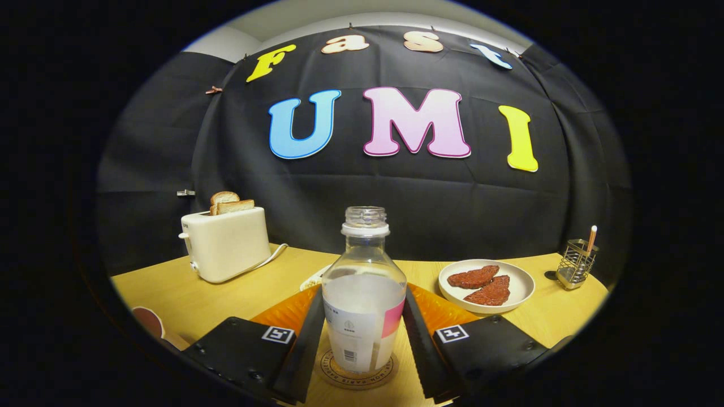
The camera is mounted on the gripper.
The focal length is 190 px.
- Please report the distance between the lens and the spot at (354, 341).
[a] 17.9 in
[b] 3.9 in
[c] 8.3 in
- b
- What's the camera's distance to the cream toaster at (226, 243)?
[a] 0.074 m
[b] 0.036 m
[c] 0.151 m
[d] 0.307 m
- d
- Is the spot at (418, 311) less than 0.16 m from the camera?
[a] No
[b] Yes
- b
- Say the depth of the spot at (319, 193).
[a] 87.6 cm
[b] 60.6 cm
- b
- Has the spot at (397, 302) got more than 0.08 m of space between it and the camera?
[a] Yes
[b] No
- a
